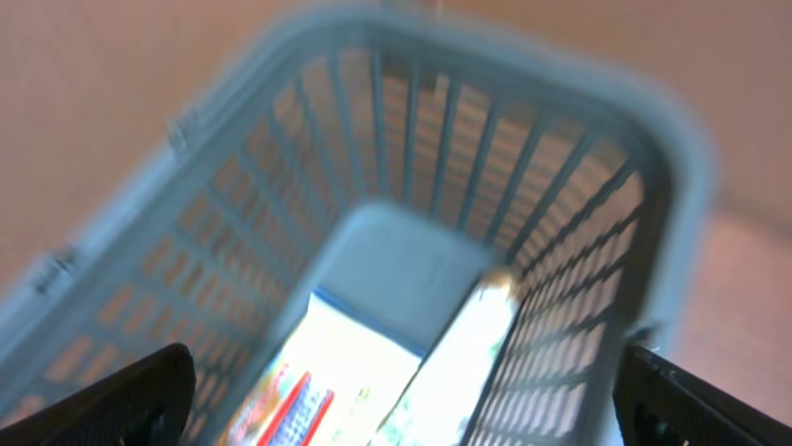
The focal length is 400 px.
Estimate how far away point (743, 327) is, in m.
0.455
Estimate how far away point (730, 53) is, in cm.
40.1
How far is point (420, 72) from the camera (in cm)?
31.4
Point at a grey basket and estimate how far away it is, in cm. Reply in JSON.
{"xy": [408, 153], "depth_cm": 39.9}
